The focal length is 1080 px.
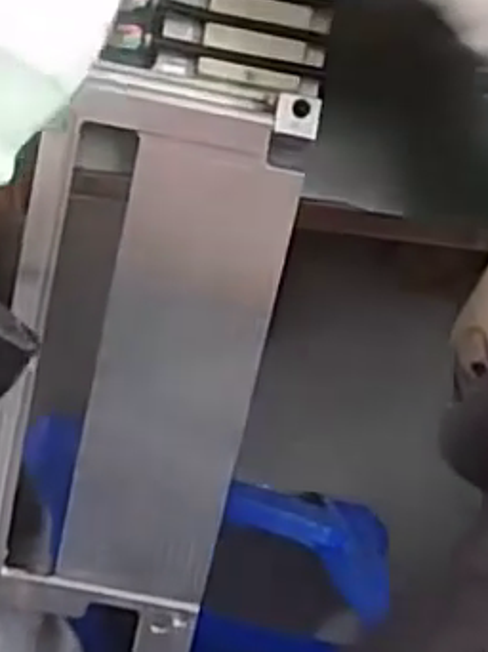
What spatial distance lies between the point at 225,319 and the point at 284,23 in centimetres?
10.2

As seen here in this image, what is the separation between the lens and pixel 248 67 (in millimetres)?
354

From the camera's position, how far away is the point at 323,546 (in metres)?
0.988

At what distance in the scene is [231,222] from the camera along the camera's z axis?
0.360m

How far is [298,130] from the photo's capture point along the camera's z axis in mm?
348

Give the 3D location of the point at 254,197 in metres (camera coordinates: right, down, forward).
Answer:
(0.003, -0.043, 0.356)

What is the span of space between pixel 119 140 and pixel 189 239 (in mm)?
41

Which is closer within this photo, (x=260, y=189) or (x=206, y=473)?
(x=260, y=189)

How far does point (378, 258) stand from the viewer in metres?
1.160

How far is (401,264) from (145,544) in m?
0.789

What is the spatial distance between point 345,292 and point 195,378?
2.669 ft

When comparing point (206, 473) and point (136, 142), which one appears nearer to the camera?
point (136, 142)

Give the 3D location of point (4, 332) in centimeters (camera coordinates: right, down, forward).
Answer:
(-7.3, 0.2, 32.6)

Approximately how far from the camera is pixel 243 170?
35.4 centimetres

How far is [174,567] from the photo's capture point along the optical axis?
405mm

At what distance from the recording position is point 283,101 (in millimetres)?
347

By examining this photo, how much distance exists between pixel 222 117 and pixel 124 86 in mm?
34

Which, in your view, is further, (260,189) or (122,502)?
(122,502)

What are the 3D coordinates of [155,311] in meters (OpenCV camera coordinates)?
(-0.031, -0.005, 0.371)

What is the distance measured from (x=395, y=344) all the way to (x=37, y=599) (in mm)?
791

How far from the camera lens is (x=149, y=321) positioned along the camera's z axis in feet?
1.222
